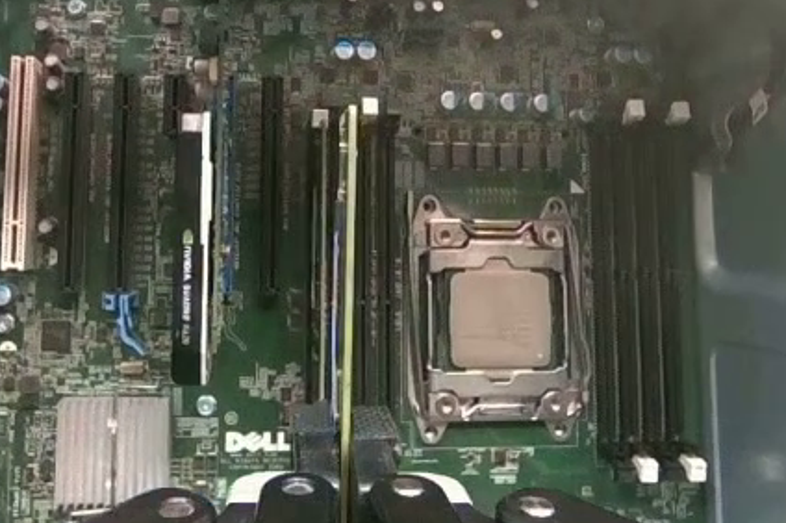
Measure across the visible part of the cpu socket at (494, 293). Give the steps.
True span ≈ 8.3 cm
Opposite edges: (492, 221), (498, 421)
Span in pixels = √((498 - 492)² + (421 - 221)²) = 200 px
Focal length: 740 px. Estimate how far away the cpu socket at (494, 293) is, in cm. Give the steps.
Depth = focal length · true span / span in pixels = 740 · 8.3 / 200 = 30.7 cm
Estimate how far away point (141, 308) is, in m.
0.30
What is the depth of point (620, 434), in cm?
30.7
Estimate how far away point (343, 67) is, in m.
0.32
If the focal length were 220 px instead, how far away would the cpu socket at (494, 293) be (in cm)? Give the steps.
Depth = focal length · true span / span in pixels = 220 · 8.3 / 200 = 9.1 cm
